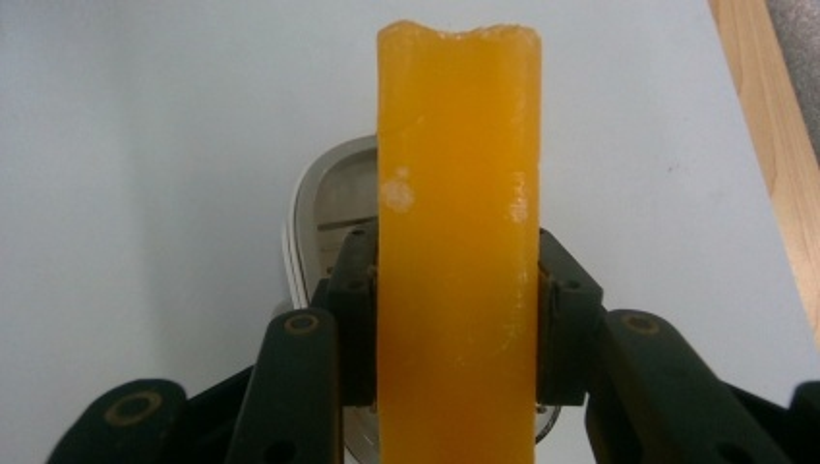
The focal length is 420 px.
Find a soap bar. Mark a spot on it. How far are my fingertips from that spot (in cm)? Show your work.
Where the fingertips would meet: pixel (442, 256), depth ≈ 11.2 cm
Soap bar: pixel (459, 80), depth ≈ 7.5 cm
Ahead = object depth − fingertip depth = 7.5 − 11.2 = -3.7 cm
Right of the fingertips ≈ 0.0 cm
Down from the fingertips ≈ -3.4 cm
Straight-line distance = √(ahead² + right² + down²) = √((-3.7)² + 0.0² + (-3.4)²) = 5.0 cm
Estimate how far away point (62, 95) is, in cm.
19.3
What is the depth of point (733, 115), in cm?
23.2
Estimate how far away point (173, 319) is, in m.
0.186
